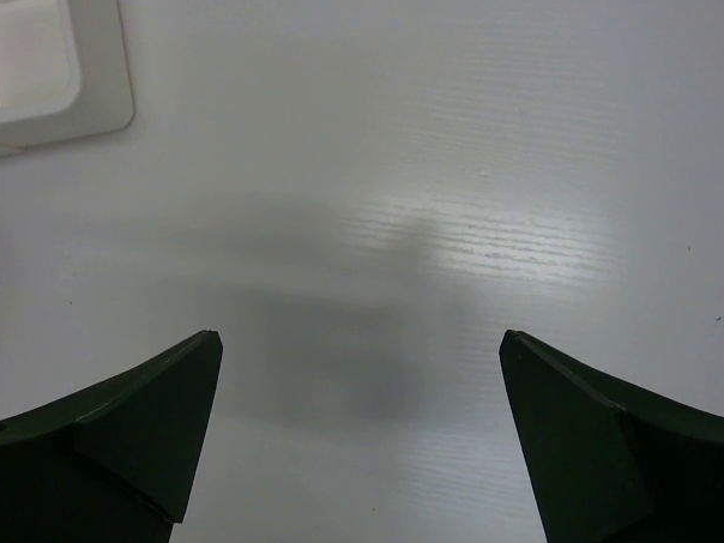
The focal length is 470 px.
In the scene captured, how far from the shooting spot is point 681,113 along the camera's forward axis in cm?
23.8

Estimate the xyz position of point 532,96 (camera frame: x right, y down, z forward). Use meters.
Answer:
(0.090, -0.092, 0.245)

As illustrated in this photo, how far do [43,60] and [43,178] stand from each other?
66 millimetres

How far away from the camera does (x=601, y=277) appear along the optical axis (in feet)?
0.807

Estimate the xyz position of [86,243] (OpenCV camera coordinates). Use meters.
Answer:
(-0.160, -0.016, 0.275)

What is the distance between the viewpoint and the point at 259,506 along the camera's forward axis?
0.271 meters

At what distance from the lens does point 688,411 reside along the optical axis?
0.082m

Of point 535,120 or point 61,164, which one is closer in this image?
point 535,120

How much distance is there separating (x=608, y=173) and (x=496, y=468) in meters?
0.169

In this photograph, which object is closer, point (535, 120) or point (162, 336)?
point (535, 120)

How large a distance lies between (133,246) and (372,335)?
0.479 ft

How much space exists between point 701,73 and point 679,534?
0.830 feet

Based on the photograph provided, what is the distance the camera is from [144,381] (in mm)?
101

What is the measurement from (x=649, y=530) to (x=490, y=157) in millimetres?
204

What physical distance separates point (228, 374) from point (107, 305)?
8.2cm

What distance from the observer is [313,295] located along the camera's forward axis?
0.262 meters

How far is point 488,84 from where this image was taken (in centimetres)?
24.7

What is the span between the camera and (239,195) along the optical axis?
264 millimetres

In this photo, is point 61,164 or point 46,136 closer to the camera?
point 46,136

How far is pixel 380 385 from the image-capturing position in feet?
0.855

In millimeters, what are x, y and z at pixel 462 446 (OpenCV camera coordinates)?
(55, 96, 258)
